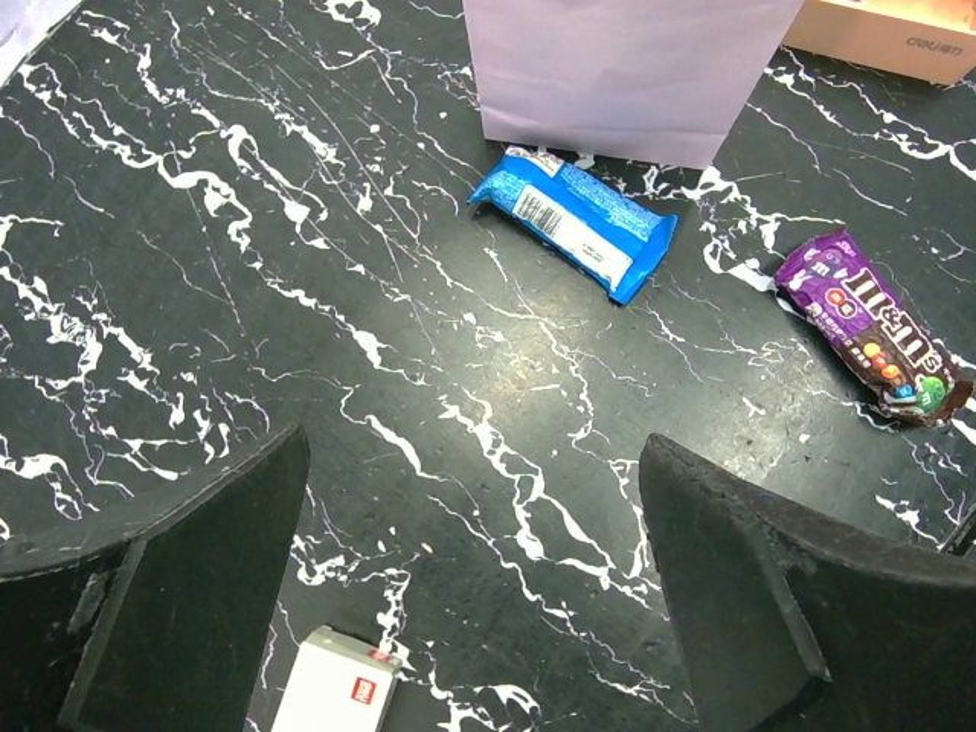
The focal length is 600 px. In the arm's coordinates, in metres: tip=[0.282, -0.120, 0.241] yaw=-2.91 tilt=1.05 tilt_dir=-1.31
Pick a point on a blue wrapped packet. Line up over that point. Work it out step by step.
Blue wrapped packet: pixel (572, 224)
Where the gripper would land: (495, 466)
Gap right in the picture: about 0.048 m
Gap up in the picture: about 0.146 m
Picture right, in the arm's axes = (cos(yaw), sin(yaw)) = (cos(-2.91), sin(-2.91)) = (-0.973, -0.230)
Picture up, in the arm's axes = (-sin(yaw), cos(yaw)) = (0.230, -0.973)
Move = gap right * picture right + gap up * picture up = 0.048 * (-0.973, -0.230) + 0.146 * (0.230, -0.973) = (-0.013, -0.153) m
Goal = tip + move = (0.282, -0.120) + (-0.013, -0.153) = (0.269, -0.273) m
Distance to move = sqrt((-0.013)^2 + (-0.153)^2) = 0.154 m
Lined up before moving (within 0.02 m)? 0.154 >= 0.02, so no
